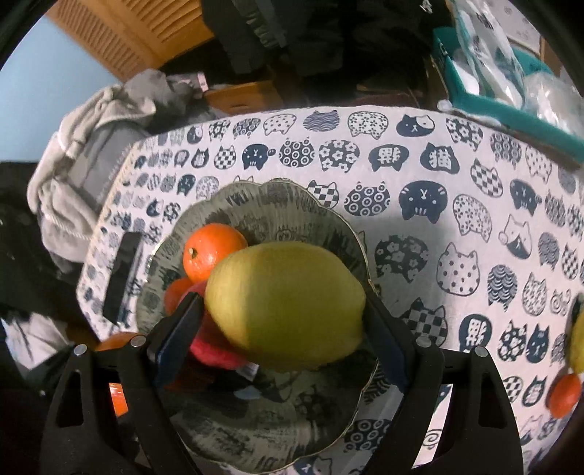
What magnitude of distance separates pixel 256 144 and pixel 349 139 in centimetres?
11.4

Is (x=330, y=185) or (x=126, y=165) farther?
(x=126, y=165)

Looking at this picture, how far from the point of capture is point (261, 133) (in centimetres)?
25.4

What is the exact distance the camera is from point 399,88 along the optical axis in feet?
1.544

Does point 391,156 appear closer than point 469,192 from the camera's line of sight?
No

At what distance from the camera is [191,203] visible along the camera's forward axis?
29.7cm

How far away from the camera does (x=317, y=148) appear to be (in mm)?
221

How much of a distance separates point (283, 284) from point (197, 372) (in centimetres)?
13.3

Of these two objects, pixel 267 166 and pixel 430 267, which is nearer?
pixel 430 267

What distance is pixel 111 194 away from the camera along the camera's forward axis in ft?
1.309

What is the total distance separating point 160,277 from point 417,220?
0.979 feet

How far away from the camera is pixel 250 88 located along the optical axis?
0.616m

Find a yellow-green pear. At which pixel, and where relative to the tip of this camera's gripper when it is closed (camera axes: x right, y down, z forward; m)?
(285, 303), offset (0.000, -0.012, -0.050)

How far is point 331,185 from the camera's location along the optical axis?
0.209 metres

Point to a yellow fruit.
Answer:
[576, 339]

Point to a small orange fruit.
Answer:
[563, 394]

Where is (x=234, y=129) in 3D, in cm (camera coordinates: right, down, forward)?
(-6.5, -14.5, 27.6)

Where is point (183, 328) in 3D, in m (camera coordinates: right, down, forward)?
(-0.043, 0.040, 0.086)

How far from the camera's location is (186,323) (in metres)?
0.089

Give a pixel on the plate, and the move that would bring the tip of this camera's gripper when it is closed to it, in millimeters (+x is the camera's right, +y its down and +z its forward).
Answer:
[277,197], offset (-7, -78, 105)

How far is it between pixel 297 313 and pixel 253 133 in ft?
0.799
